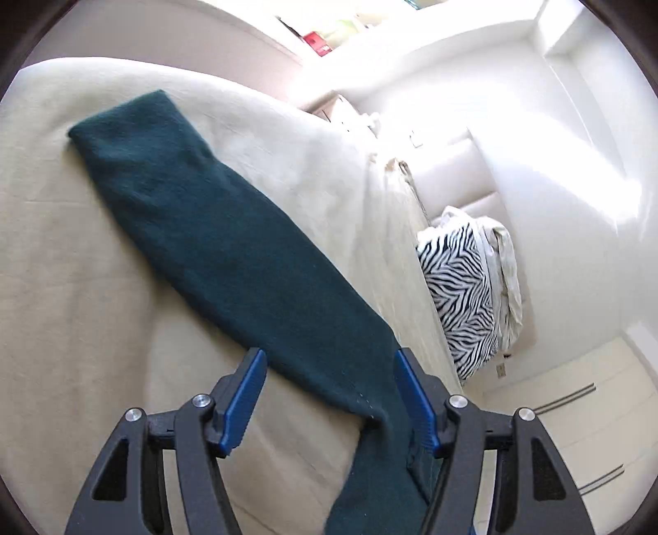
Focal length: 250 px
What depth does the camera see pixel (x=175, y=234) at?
roughly 12.4 cm
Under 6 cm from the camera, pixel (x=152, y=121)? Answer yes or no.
no
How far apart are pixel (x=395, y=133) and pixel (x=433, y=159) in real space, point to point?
roughly 45.4 cm
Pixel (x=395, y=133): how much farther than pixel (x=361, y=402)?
roughly 156.1 cm
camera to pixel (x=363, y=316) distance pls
roughly 29.1 cm
